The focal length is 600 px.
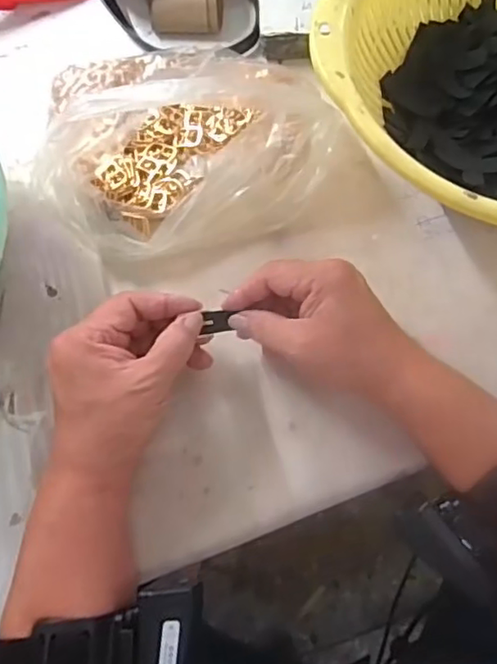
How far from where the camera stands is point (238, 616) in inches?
38.54

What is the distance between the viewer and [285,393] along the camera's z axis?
1.365ft

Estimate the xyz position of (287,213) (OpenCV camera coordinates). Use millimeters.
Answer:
(31, -91, 447)

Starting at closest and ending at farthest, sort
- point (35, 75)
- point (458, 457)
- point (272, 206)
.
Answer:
1. point (458, 457)
2. point (272, 206)
3. point (35, 75)

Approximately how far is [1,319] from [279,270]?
0.216 meters

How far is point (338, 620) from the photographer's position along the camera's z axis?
3.122ft

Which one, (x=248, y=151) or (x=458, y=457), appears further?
(x=248, y=151)

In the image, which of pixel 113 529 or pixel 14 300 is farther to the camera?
pixel 14 300

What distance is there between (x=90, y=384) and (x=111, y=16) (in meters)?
0.357

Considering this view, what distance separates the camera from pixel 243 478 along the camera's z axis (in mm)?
406

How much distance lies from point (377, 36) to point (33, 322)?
33.3 centimetres

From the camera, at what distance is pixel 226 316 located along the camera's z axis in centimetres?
40.2

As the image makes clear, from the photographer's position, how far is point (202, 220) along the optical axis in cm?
44.2

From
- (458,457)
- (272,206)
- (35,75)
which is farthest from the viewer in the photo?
(35,75)

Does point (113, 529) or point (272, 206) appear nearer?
point (113, 529)

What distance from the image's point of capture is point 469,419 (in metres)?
0.346

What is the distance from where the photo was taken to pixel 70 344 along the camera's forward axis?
14.39 inches

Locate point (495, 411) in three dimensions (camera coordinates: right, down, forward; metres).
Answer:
(0.150, 0.047, 0.351)

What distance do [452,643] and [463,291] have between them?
1.036 ft

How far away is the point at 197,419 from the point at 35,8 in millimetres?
410

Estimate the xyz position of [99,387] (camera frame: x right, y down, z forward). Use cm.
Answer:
(-8.2, 2.9, 36.1)

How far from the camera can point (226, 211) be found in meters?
0.443

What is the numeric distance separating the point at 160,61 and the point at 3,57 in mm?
154
